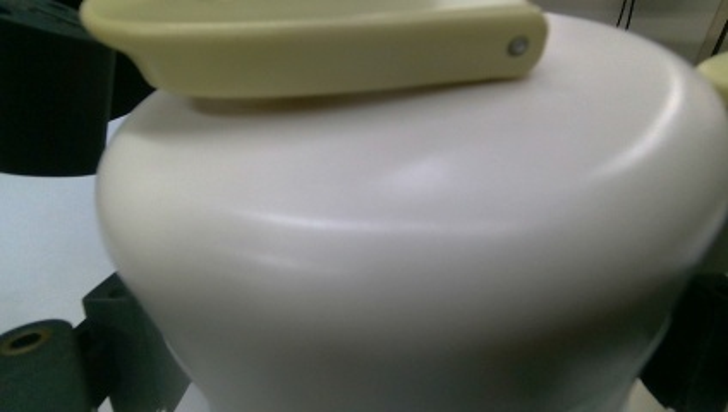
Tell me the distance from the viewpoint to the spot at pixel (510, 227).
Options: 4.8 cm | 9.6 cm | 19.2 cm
4.8 cm
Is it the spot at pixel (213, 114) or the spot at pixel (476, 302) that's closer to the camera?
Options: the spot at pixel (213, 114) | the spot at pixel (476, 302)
the spot at pixel (476, 302)
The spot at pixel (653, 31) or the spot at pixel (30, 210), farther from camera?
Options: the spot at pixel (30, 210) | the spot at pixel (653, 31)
the spot at pixel (653, 31)
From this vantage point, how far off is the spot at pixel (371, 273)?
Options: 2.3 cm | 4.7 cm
4.7 cm
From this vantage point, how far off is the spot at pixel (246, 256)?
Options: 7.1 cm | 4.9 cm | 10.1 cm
4.9 cm
